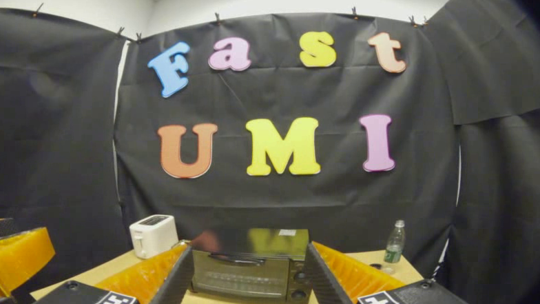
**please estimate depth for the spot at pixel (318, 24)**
Maybe 110 centimeters.

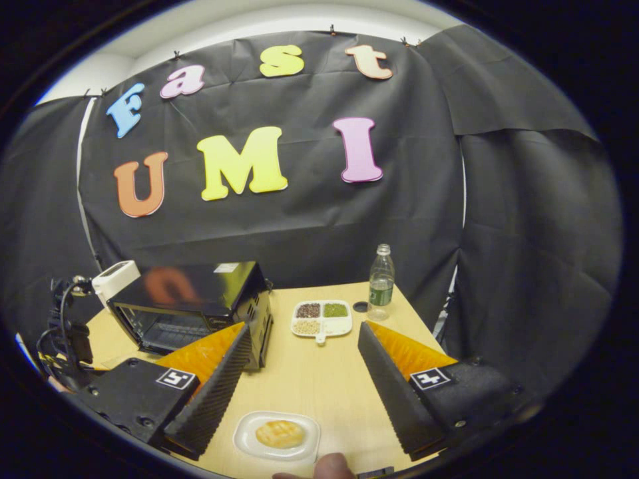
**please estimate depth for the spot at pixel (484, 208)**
Maybe 65 centimeters.

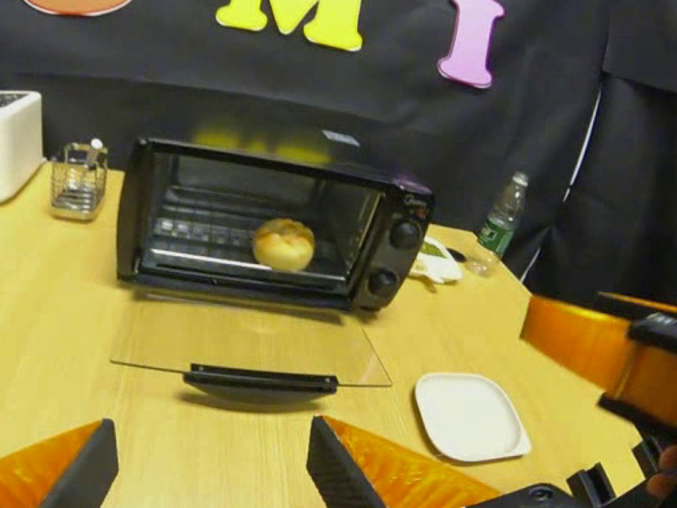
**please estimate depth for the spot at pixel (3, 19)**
Maybe 50 centimeters.

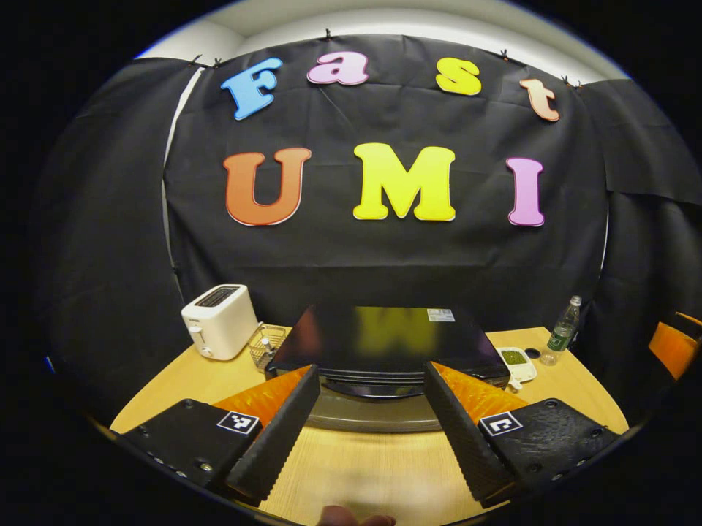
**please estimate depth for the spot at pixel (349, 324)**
Maybe 35 centimeters.

